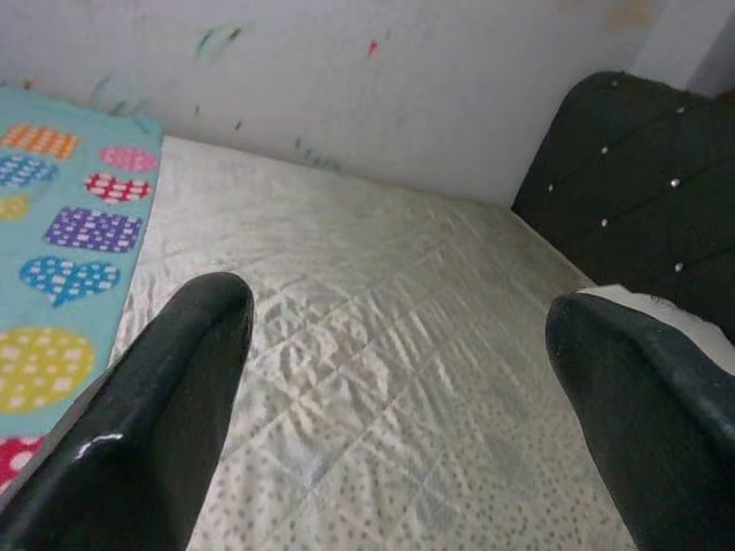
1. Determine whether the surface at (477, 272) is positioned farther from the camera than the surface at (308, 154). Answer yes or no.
No.
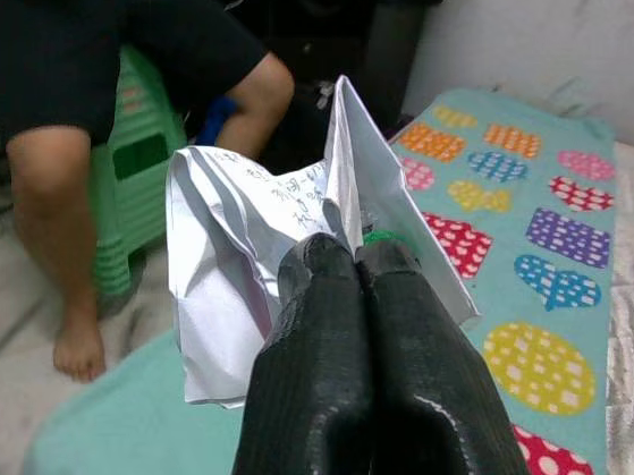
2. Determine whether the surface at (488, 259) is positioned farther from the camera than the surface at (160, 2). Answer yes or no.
No.
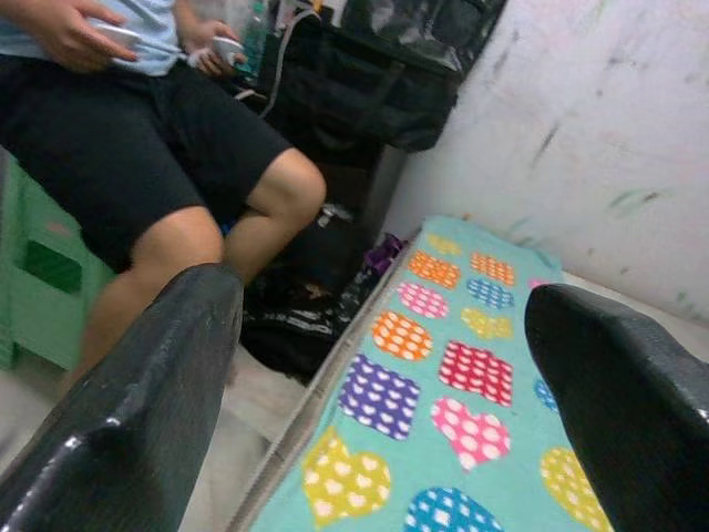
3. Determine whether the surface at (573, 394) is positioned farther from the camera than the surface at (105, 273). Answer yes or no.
No.
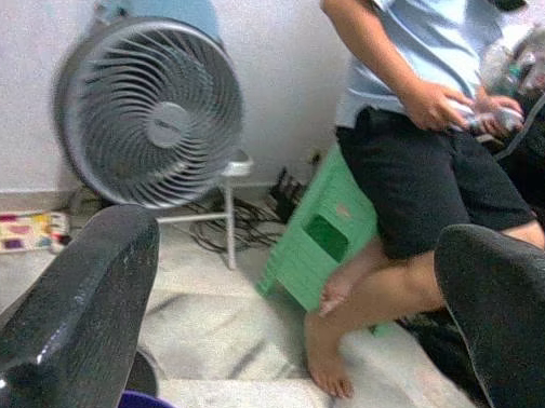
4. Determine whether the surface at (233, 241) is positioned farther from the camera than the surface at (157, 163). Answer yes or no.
Yes.
